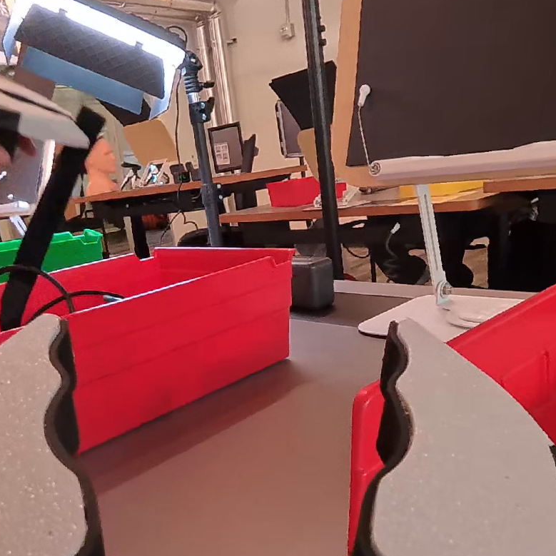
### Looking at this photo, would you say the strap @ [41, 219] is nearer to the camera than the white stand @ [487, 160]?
Yes.

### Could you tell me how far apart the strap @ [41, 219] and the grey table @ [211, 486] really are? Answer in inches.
About 10.1 inches.

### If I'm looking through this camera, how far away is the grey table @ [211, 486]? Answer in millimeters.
About 328 millimeters.

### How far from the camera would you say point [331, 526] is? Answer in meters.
About 0.282 meters.

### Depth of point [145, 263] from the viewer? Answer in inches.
About 25.5 inches.

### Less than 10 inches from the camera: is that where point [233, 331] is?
No.

